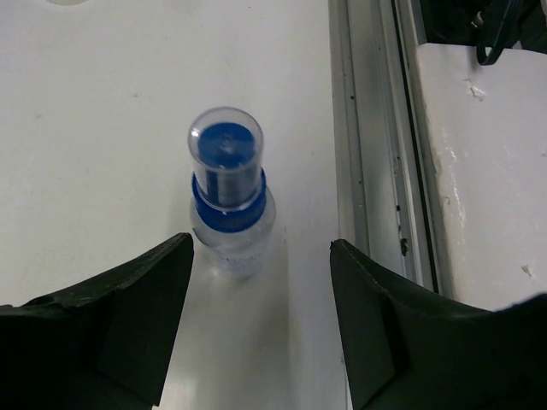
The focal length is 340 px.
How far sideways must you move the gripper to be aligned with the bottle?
0.5 centimeters left
